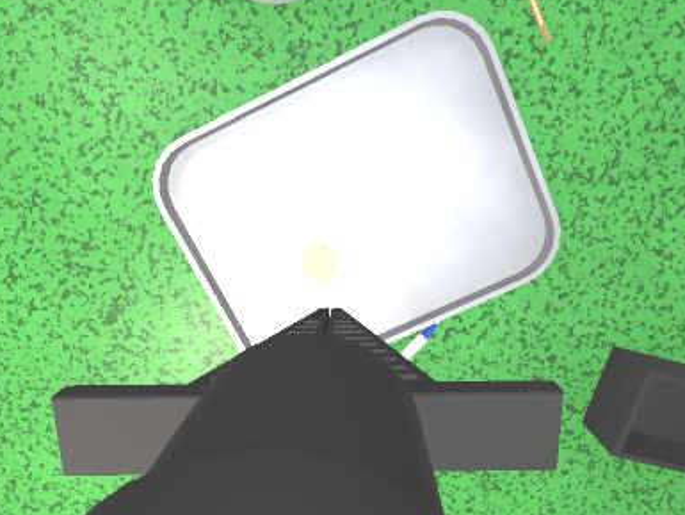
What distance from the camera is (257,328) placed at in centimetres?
24.2

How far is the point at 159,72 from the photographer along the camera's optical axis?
20.9 centimetres

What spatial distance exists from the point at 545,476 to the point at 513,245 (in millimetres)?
174

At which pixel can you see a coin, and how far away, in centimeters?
(319,262), 22.7 centimeters

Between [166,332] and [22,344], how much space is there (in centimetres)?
9.6

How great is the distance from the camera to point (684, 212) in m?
0.214

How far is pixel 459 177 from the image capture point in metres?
0.213

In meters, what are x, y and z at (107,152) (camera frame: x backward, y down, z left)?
(-0.221, -0.064, 0.140)

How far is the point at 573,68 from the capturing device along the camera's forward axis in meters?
0.198

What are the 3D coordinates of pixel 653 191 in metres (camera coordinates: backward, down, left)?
(-0.212, -0.041, -0.193)

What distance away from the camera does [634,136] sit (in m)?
0.205

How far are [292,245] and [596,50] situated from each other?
21.2 cm

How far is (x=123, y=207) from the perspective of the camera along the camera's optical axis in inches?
9.02

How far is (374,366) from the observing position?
0.082 meters

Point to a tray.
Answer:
(365, 188)
